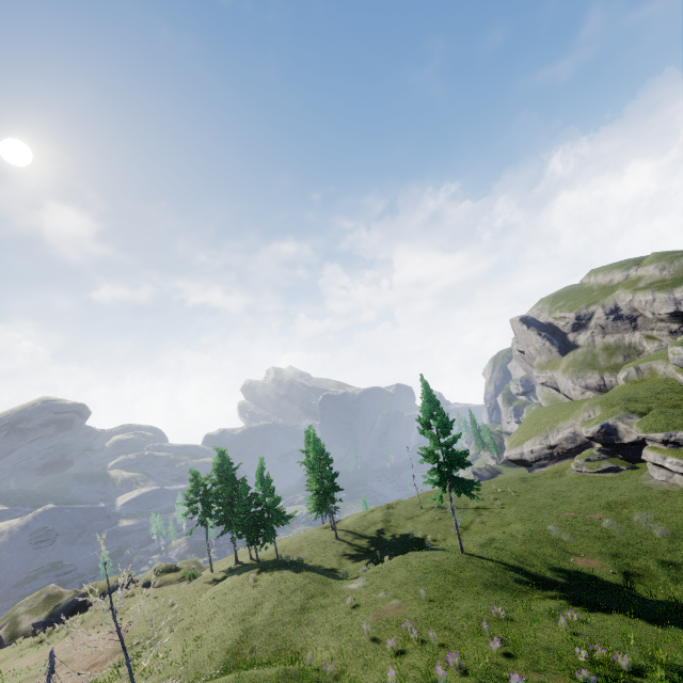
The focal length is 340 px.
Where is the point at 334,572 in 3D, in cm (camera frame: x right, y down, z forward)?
(-67, 2231, 3297)

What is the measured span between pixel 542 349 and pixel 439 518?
49.3 m

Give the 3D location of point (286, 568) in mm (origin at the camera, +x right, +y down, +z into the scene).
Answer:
(-5067, 20908, 31484)

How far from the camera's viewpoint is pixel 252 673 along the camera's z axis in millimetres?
16922

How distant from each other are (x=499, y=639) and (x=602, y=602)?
9.75 m

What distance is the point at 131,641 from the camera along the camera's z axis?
2875cm

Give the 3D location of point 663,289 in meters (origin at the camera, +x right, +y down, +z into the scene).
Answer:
(52.35, -8.42, 55.56)

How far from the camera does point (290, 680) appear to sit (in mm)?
16719

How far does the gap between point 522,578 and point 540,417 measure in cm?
3844

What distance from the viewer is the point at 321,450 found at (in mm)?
42750

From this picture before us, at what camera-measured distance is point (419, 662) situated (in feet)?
56.4

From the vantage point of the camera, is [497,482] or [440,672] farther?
[497,482]

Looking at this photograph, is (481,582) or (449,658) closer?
(449,658)

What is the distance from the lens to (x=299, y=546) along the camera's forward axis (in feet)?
138

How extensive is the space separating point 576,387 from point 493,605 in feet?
172

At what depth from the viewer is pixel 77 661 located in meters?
27.8

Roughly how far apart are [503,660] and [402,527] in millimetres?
25768

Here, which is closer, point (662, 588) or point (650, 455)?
point (662, 588)

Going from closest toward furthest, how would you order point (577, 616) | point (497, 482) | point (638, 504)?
point (577, 616)
point (638, 504)
point (497, 482)

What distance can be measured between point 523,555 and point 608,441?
26012 millimetres

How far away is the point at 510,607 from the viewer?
69.3 feet

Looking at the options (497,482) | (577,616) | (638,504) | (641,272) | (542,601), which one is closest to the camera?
(577,616)

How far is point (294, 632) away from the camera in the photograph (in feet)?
73.0
